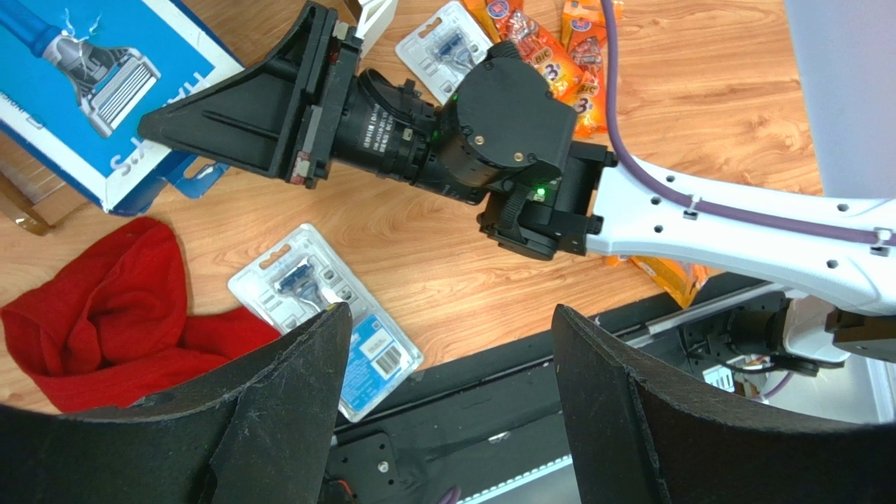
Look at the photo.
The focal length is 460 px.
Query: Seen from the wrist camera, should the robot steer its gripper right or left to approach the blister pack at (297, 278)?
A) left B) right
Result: A) left
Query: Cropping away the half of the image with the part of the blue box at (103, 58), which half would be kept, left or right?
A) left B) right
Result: B) right
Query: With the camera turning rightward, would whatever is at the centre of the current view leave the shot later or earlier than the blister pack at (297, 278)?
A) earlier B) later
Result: B) later
